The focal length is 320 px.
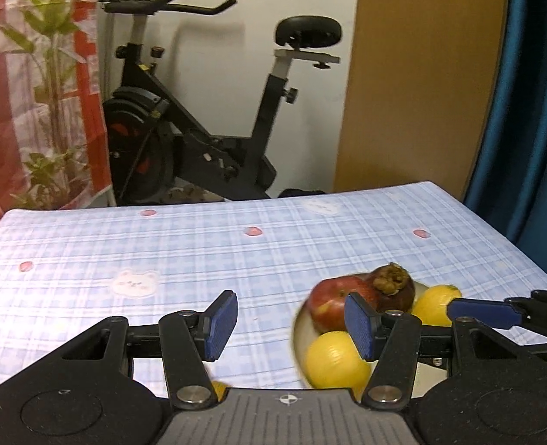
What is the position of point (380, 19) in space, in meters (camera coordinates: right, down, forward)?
(0.205, -0.394, 0.515)

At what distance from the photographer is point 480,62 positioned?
49.3 centimetres

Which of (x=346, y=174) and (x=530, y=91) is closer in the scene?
(x=530, y=91)

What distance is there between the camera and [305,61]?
1.143m

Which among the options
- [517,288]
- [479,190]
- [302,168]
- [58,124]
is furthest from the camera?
[302,168]

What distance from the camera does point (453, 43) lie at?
1.614 feet

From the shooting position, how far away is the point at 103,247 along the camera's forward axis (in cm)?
41.2

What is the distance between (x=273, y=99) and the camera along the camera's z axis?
96.6 cm

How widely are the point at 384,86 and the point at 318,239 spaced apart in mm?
364

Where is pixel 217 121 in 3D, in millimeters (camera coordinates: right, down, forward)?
(-247, -437, 1350)

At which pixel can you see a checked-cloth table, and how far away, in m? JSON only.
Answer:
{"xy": [207, 257], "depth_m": 0.410}

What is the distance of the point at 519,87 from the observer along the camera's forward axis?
1.549 ft

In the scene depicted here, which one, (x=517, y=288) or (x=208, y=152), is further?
(x=208, y=152)

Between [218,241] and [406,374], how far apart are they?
39.3 cm

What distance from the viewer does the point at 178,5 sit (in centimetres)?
102.8

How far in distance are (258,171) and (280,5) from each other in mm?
660

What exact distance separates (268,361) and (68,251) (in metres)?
0.322

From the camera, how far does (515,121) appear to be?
1.664ft

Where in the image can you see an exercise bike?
[219,163]
